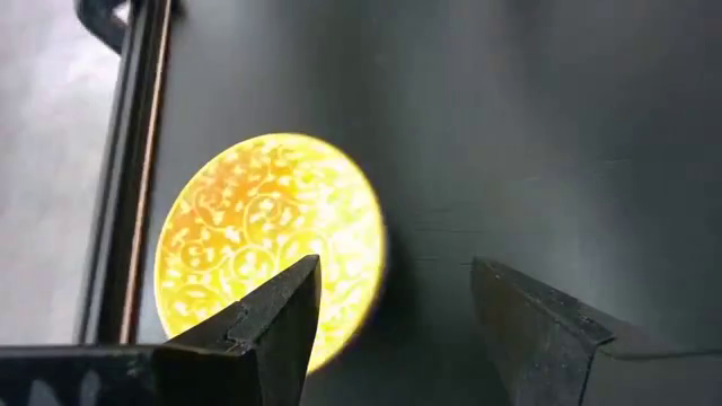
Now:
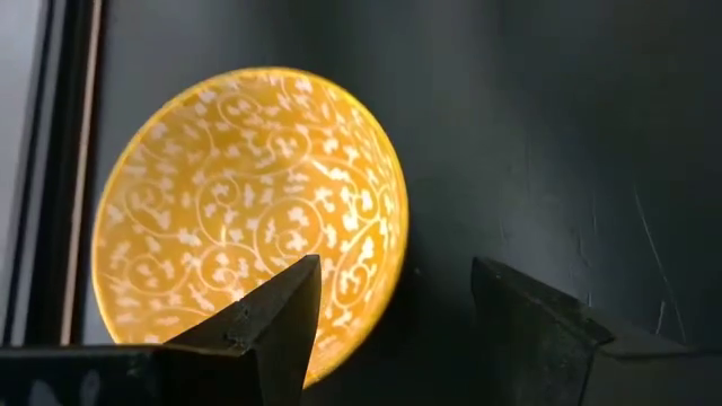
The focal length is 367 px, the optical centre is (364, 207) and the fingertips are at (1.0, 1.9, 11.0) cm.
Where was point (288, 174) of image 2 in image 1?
[319, 210]
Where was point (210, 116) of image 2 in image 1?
[271, 155]
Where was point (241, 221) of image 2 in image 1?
[274, 234]
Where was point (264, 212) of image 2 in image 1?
[292, 234]
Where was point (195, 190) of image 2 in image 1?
[248, 200]
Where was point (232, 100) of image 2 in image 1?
[290, 149]
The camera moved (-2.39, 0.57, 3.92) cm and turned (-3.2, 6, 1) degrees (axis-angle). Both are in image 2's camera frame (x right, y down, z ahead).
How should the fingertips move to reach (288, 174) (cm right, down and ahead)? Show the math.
In image 1: (319, 210)
Lens distortion: small
Corrected for the turn = (319, 210) rotated by (3.2, -6, -1) degrees = (279, 190)
Shift in y = 190 - 174 = 16 px
Pixels from centre = 190 - 207 = -17 px
Depth = (focal length · move down - pixels from centre · move ahead) / shift = (367 · 0.57 - (-17) · 3.92) / 16 = (209.19 - (-66.64)) / 16 = 275.83 / 16 = 17.2 cm
Right of the camera = (x - centre x) · depth / focal length = (288 - 364) · 17.2 / 367 = -3.6 cm
Down from the camera = (y - centre y) · depth / focal length = (174 - 207) · 17.2 / 367 = -1.5 cm
Offset = (right, down, depth) - fingertips = (-3.6, -1.5, 17.2) - (1.0, 1.9, 11.0) = (-4.6, -3.4, 6.2) cm
Between the fingers? no
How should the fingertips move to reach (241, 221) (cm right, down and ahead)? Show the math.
In image 1: (274, 234)
Lens distortion: small
Corrected for the turn = (274, 234) rotated by (3.2, -6, -1) degrees = (233, 216)
Shift in x = 233 - 241 = -8 px, too small to triangulate
Depth ≈ 17.5 cm
Right of the camera = (x - centre x) · depth / focal length = (241 - 364) · 17.5 / 367 = -5.9 cm
Down from the camera = (y - centre y) · depth / focal length = (221 - 207) · 17.5 / 367 = 0.7 cm
Offset = (right, down, depth) - fingertips = (-5.9, 0.7, 17.5) - (1.0, 1.9, 11.0) = (-6.9, -1.2, 6.5) cm
Between the fingers? no
